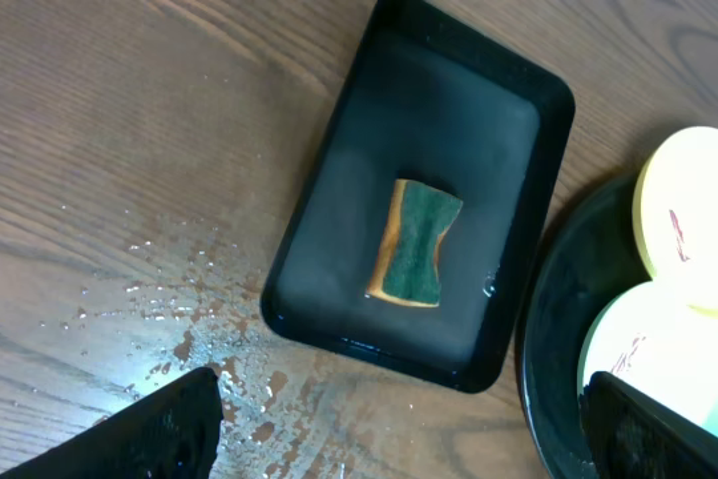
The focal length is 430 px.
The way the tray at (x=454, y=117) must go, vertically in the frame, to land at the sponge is down.
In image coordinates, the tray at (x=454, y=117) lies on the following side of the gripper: right.
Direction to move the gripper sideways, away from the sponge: left.
